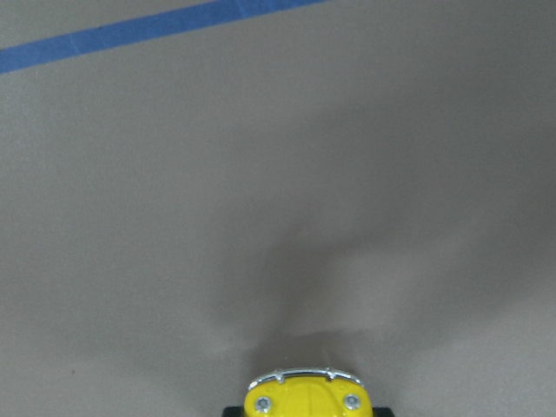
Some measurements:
Operator: At what distance from the camera does the point at <333, 117> appear in centimeters?
Robot: About 17.0 centimetres.
Operator: What's the depth of the point at <477, 35> in this frame in centimeters?
Robot: About 17.1 centimetres.
Operator: Along the viewing direction, how far away is the point at <341, 155> in centimeters?
Robot: About 17.0 centimetres.
Operator: Estimate depth: the point at <345, 261>. I need it in centimeters.
Robot: About 16.8 centimetres.
